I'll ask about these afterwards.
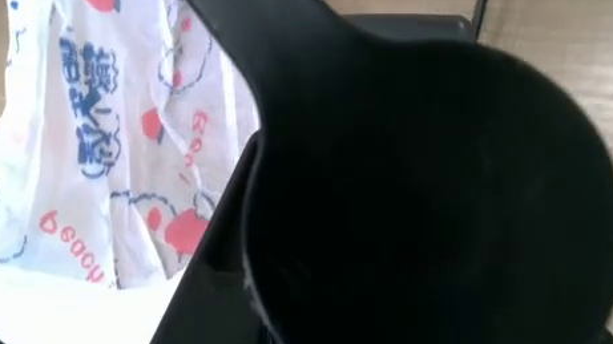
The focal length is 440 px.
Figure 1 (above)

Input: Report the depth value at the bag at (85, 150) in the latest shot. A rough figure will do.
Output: 32 centimeters
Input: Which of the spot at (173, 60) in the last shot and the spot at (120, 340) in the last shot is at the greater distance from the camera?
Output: the spot at (173, 60) in the last shot
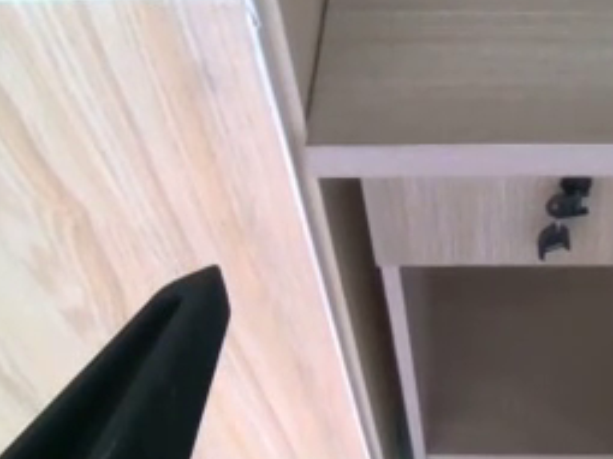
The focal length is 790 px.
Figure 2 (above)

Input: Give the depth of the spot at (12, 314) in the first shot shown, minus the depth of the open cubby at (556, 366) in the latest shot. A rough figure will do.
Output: -75 centimeters
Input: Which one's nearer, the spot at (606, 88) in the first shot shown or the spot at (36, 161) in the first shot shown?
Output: the spot at (606, 88) in the first shot shown
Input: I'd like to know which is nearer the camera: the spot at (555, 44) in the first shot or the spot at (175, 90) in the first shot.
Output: the spot at (555, 44) in the first shot
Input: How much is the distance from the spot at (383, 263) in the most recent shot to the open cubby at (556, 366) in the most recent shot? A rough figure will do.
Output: 49 centimeters
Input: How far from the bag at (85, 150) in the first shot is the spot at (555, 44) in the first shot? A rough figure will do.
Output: 30 centimeters
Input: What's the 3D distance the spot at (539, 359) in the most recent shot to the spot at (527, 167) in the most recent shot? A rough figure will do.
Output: 58 centimeters
